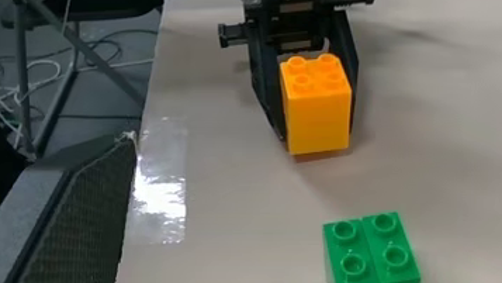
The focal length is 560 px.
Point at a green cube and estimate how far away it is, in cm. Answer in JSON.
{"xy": [353, 282], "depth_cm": 19.3}
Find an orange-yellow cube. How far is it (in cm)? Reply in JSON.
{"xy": [315, 83], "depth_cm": 26.6}
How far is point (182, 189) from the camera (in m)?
0.28
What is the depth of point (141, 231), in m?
0.26
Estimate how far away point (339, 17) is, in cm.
31.7
